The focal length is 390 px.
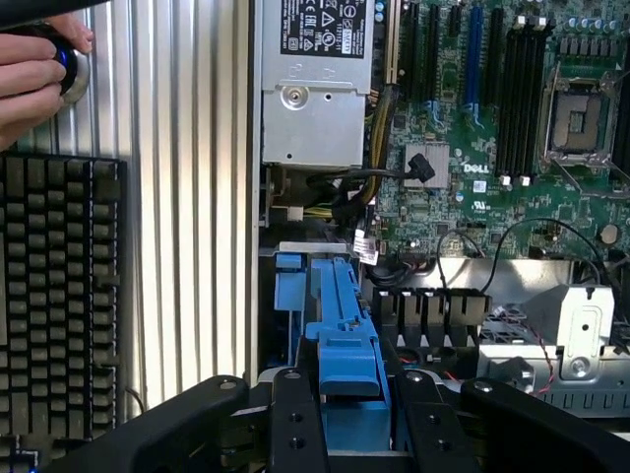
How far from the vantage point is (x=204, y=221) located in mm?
413

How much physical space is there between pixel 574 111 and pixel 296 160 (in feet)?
1.067

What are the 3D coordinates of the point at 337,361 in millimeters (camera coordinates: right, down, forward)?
(7, 36, 117)

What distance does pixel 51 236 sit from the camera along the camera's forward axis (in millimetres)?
372

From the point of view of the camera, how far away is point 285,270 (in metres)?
0.263

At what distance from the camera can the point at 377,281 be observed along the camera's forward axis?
40.1cm

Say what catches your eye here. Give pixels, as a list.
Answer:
- disk (346,335)

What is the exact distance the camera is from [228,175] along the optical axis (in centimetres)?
40.8

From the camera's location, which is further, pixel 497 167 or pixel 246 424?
pixel 497 167

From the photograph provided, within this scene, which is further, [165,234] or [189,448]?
[165,234]

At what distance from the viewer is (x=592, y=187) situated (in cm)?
40.8

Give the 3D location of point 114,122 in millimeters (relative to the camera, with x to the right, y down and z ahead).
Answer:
(-205, -121, 394)

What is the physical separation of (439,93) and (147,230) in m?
0.333

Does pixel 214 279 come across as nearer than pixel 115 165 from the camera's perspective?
No

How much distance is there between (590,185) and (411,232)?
0.650 ft

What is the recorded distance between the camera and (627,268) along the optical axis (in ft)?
1.354

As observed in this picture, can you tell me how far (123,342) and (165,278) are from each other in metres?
0.083

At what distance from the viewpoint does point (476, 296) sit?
34.1cm
